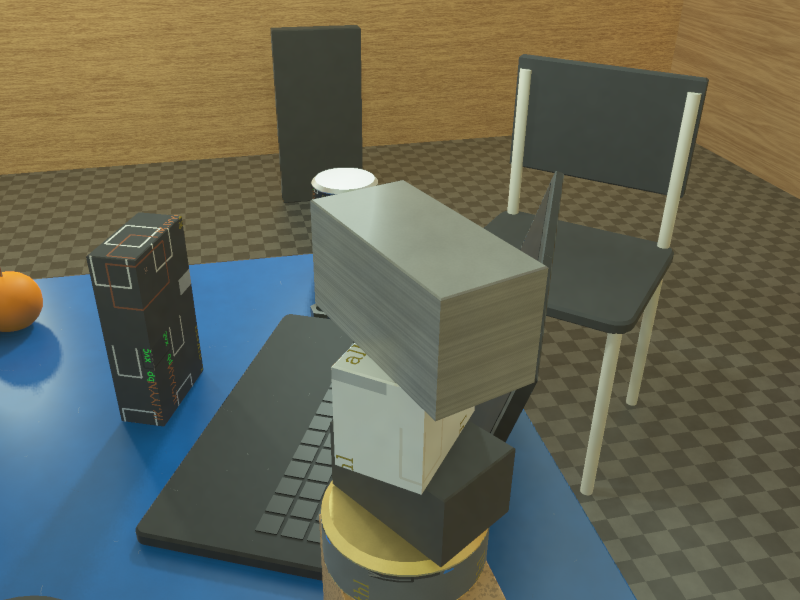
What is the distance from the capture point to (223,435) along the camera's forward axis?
0.622 metres

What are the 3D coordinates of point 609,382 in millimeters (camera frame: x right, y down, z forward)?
(430, 169, 1573)

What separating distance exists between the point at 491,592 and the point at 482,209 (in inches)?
110.68

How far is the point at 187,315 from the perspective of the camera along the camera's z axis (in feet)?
2.203

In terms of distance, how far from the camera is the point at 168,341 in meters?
0.639

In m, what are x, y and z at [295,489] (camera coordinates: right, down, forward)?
(-0.078, 0.141, 0.569)

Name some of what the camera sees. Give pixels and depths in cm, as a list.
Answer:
- block (428,295): 26.5 cm

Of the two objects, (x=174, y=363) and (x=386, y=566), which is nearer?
(x=386, y=566)

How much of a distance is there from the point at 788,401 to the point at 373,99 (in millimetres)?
2356

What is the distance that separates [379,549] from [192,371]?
386mm

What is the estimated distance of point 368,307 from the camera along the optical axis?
0.309 meters

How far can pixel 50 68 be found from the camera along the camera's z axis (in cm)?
324.0

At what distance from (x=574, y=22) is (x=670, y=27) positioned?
0.545m

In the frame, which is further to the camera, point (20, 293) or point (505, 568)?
point (20, 293)

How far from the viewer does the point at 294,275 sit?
88.5 cm

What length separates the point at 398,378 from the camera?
0.302 metres

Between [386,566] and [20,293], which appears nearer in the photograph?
[386,566]

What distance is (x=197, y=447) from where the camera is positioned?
60.9 centimetres
